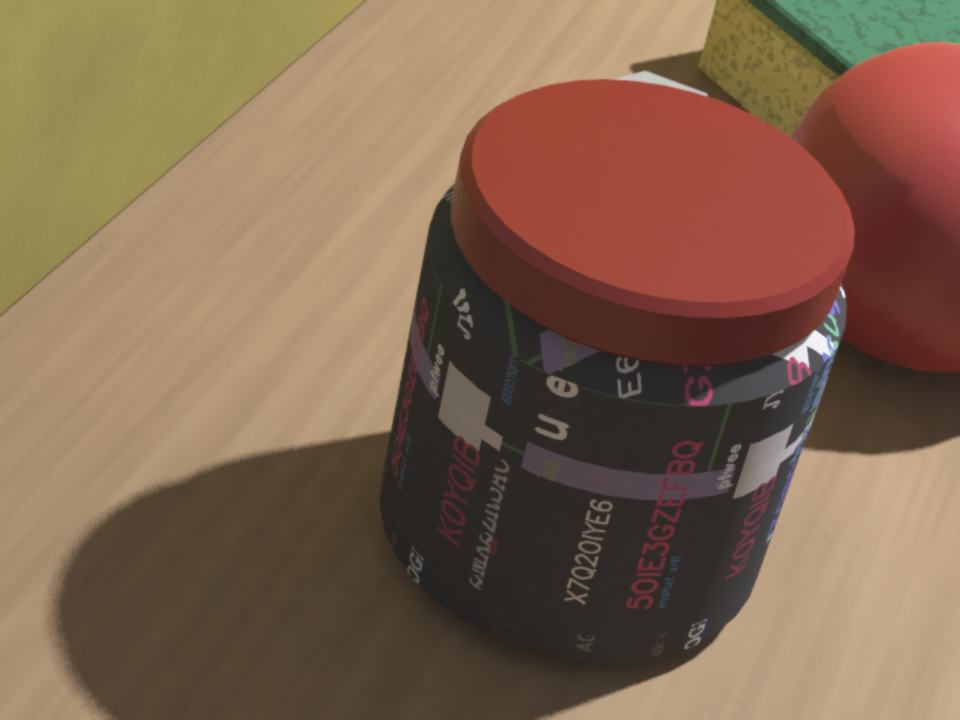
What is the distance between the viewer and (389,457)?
454 millimetres

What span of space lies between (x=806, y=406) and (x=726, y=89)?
231 mm

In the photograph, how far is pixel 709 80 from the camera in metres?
0.639

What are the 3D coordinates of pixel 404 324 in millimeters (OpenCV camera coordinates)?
(-18, -9, 524)

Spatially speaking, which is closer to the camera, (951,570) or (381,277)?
(951,570)

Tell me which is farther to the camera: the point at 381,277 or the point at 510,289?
the point at 381,277

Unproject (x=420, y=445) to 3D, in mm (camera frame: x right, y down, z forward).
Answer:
(-12, 17, 432)

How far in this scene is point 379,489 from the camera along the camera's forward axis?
47.7 cm

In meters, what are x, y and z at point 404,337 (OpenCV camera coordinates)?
(-0.018, -0.005, 0.520)

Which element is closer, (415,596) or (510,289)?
(510,289)

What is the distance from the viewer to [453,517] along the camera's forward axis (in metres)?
0.429

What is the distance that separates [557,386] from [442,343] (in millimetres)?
29

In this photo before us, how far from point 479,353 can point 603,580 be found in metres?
0.054

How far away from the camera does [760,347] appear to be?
1.304ft

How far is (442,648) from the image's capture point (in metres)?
0.443

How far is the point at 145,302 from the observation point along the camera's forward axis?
514 millimetres

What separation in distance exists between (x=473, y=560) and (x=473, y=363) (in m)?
0.046

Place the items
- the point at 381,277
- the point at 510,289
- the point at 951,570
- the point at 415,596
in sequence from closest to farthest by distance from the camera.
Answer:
the point at 510,289, the point at 415,596, the point at 951,570, the point at 381,277

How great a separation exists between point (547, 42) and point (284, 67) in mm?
86

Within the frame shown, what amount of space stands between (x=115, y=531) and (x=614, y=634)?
0.107 m

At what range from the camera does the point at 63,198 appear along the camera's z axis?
1.650 feet

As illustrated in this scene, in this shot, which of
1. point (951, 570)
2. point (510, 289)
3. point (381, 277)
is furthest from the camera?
point (381, 277)

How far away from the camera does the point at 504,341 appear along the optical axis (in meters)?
0.400
